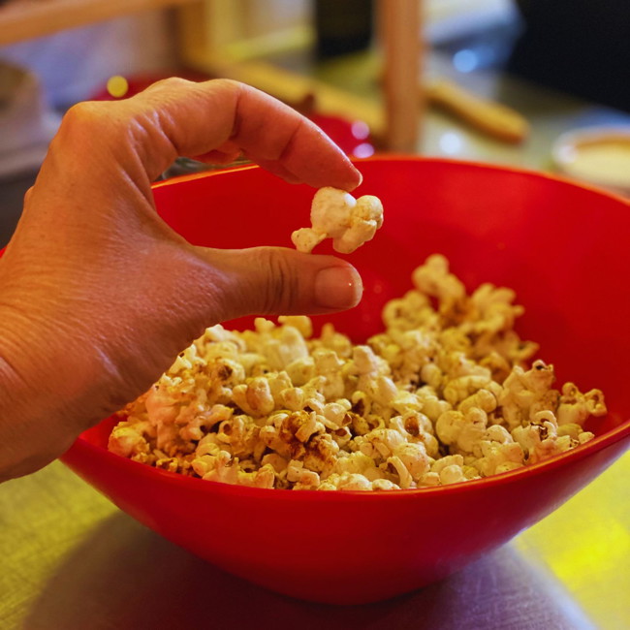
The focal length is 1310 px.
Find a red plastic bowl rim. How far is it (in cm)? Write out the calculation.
Pixel: (363, 493)
Edge pixels: (61, 458), (627, 435)
Apparent size = sqrt((627 - 61)**2 + (458 - 435)**2) = 566 px
Real size ~ 23.5 cm
Distance from the camera = focal length * real size / apparent size = 1310 * 23.5 / 566 = 54.4 cm
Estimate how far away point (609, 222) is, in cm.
74.7
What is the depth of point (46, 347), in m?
0.506
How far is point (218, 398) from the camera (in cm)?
67.6
